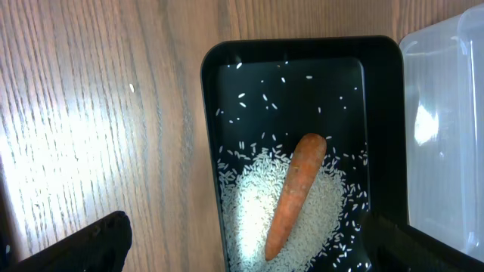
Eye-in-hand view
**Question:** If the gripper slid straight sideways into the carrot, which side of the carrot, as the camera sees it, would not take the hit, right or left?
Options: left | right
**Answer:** right

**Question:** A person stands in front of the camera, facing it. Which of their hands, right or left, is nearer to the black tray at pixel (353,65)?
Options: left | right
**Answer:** left

